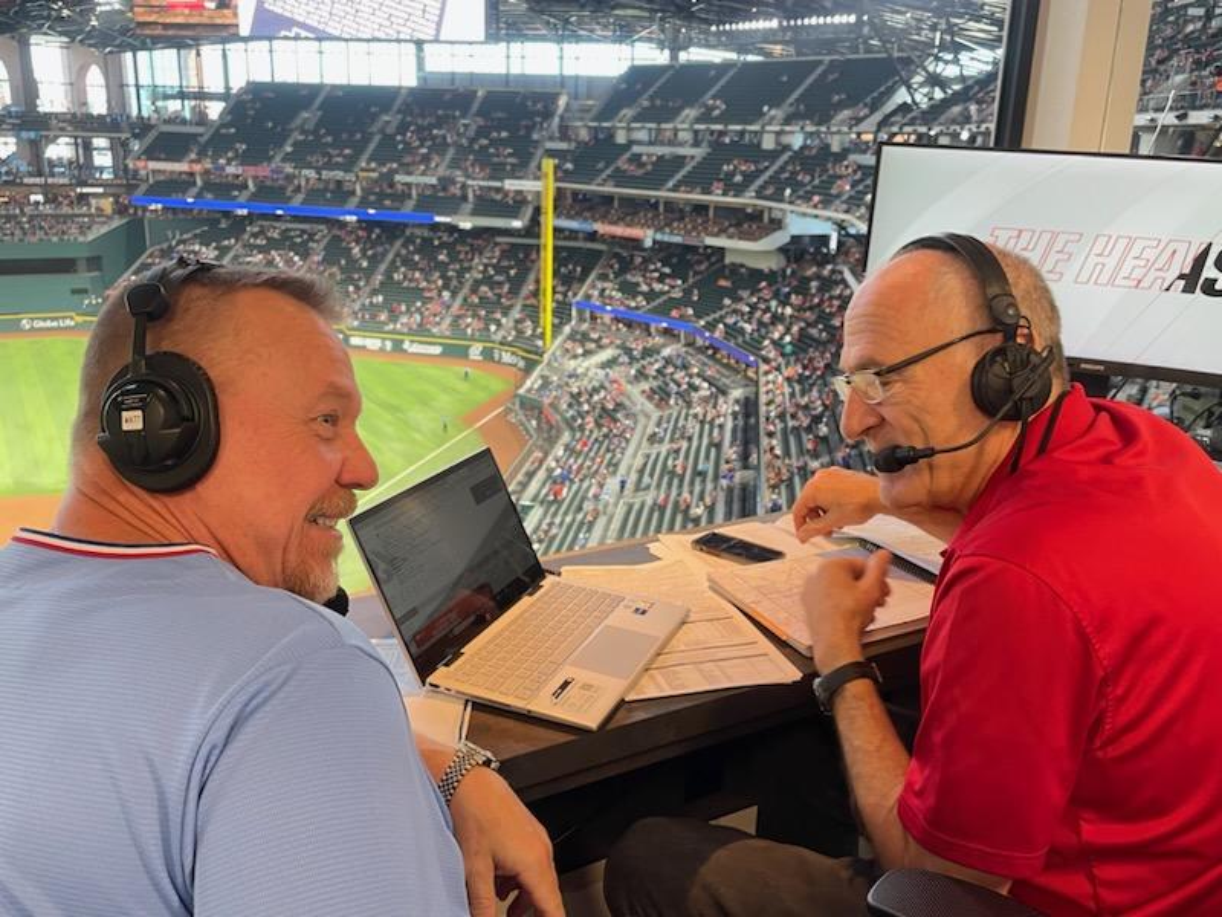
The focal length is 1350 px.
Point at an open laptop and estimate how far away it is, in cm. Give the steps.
Pixel: (501, 602)
Edges: (364, 511), (627, 691)
Size in the image = √((627 - 364)² + (691 - 511)²) = 319 px
True size ≈ 33.6 cm
Depth = focal length · true size / size in the image = 1350 · 33.6 / 319 = 142.2 cm
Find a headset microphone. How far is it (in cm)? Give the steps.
Pixel: (923, 453)
Edges: (880, 473), (1054, 358)
Size in the image = √((1054 - 880)² + (473 - 358)²) = 209 px
True size ≈ 20.1 cm
Depth = focal length · true size / size in the image = 1350 · 20.1 / 209 = 129.8 cm
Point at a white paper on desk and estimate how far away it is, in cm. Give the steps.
Pixel: (700, 636)
Edges: (575, 566), (785, 682)
Size in the image = √((785 - 575)² + (682 - 566)²) = 240 px
True size ≈ 25.9 cm
Depth = focal length · true size / size in the image = 1350 · 25.9 / 240 = 145.7 cm
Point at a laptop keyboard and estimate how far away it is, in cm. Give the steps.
Pixel: (536, 641)
Edges: (471, 685), (616, 595)
Size in the image = √((616 - 471)² + (685 - 595)²) = 171 px
True size ≈ 18.1 cm
Depth = focal length · true size / size in the image = 1350 · 18.1 / 171 = 142.9 cm
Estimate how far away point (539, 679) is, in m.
1.348
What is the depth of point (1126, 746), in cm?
109.4
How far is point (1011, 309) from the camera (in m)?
1.255
